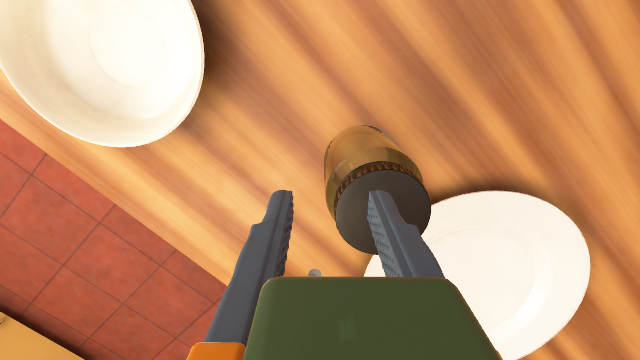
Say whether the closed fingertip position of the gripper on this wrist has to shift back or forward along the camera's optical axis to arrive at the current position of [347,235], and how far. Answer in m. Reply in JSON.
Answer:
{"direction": "forward", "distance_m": 0.042}

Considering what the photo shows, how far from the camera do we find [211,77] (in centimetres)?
28.6

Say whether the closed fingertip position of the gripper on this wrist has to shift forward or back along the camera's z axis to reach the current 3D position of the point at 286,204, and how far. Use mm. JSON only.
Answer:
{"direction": "back", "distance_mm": 20}

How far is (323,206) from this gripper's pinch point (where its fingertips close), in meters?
0.167

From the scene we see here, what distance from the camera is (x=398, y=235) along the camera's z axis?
12.1 cm

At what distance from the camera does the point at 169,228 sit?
1.129ft

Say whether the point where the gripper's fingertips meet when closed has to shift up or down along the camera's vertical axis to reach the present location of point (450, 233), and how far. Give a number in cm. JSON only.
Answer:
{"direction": "down", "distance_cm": 4.6}

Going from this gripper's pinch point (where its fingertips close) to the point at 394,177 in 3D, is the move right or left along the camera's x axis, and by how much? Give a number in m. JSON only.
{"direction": "right", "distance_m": 0.042}

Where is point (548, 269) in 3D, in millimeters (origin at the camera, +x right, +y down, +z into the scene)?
(261, 102, 350)

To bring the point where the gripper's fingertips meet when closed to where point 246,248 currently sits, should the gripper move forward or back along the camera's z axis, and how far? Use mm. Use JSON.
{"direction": "back", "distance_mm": 56}

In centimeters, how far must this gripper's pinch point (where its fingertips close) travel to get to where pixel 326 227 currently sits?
18.1

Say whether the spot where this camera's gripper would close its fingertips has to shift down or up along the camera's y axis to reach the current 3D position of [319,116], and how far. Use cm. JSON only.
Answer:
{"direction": "up", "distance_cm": 7.5}

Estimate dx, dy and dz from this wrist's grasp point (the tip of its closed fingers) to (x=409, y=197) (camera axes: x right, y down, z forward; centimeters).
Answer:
(5.3, -0.2, 3.1)

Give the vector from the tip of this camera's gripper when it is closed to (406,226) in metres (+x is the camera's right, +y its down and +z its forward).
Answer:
(0.030, 0.006, -0.041)

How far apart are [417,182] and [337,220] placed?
5.8cm

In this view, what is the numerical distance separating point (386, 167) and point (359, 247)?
5.9 cm

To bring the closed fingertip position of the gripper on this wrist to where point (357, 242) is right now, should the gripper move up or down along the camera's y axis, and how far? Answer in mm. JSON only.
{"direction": "down", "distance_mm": 30}

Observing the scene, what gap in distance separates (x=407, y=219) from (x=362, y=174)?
0.147ft

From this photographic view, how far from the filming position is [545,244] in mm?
335

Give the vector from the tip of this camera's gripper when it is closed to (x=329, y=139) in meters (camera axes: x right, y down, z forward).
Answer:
(0.004, -0.054, 0.140)
